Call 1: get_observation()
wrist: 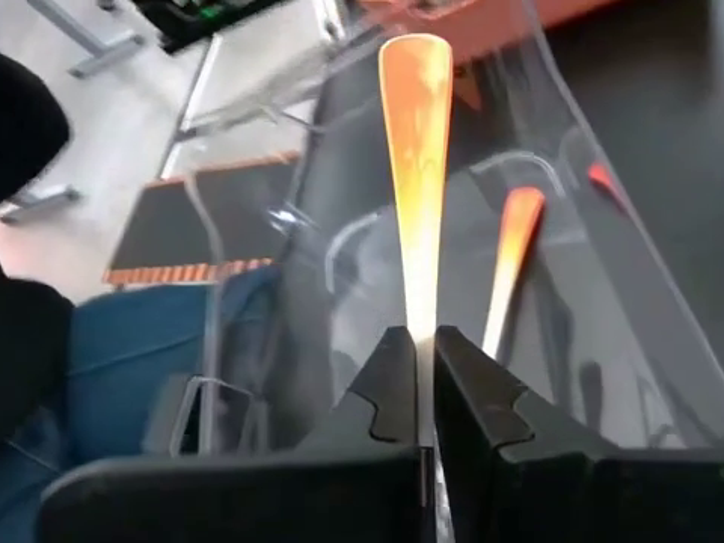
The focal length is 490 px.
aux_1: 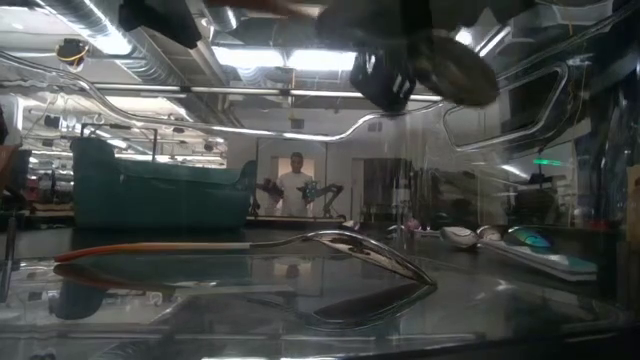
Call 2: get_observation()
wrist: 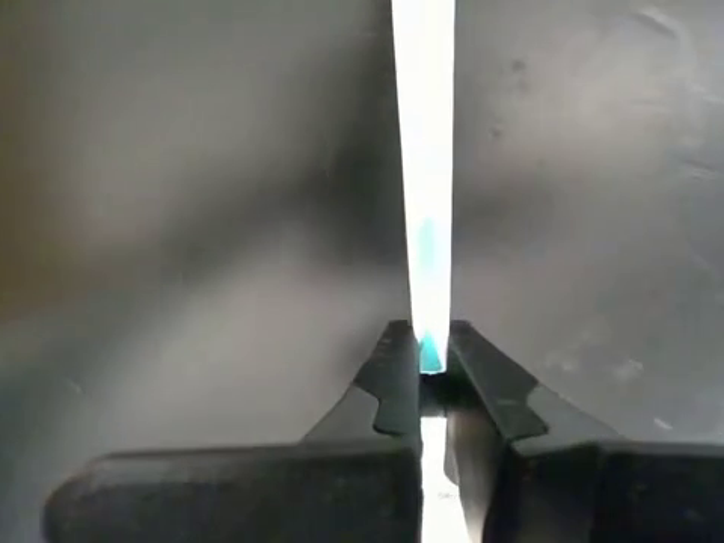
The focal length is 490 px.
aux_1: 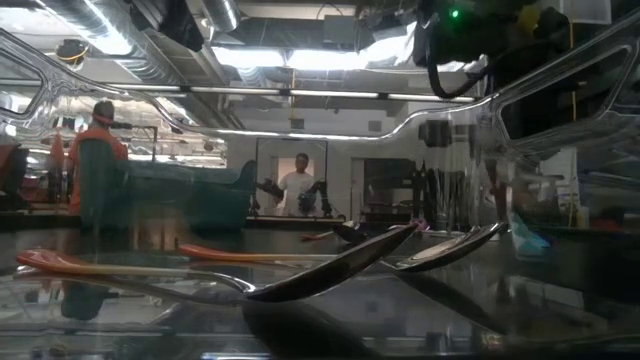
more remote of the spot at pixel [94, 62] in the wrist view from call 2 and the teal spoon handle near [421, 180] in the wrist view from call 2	the spot at pixel [94, 62] in the wrist view from call 2
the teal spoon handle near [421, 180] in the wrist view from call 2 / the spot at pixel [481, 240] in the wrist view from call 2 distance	4.6 cm
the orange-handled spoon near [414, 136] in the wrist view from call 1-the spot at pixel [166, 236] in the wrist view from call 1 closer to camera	the orange-handled spoon near [414, 136] in the wrist view from call 1
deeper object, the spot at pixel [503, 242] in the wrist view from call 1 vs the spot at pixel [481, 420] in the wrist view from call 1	the spot at pixel [503, 242] in the wrist view from call 1
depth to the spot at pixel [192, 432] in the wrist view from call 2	15.2 cm
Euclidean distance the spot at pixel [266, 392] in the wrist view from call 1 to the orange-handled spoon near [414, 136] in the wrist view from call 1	20.8 cm
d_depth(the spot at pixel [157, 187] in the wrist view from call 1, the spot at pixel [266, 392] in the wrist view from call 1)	164.2 cm
